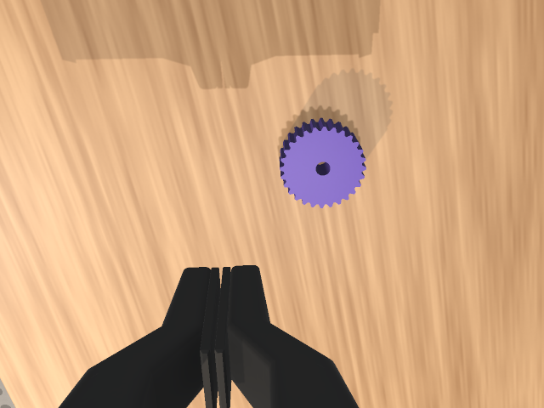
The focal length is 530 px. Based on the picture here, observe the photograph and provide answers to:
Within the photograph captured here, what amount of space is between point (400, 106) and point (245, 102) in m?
0.061

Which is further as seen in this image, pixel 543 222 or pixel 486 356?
pixel 486 356

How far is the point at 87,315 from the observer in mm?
247

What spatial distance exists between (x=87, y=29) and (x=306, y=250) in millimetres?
126

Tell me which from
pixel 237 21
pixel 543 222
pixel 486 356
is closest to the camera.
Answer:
pixel 237 21

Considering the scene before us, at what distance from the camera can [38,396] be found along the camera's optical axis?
267mm

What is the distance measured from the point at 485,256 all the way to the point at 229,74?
5.40 inches

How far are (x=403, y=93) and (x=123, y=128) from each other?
112 mm

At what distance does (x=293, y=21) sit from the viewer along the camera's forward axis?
195mm

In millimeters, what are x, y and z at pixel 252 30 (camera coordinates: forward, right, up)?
(196, -7, 65)

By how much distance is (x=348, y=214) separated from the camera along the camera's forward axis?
8.92 inches

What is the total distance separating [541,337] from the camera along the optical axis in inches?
9.95

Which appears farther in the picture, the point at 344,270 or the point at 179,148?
the point at 344,270

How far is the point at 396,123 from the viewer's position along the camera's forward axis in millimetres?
211

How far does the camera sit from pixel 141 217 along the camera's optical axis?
0.743ft

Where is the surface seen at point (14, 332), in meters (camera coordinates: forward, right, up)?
(0.251, -0.123, -0.062)

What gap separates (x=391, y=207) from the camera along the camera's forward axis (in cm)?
22.5
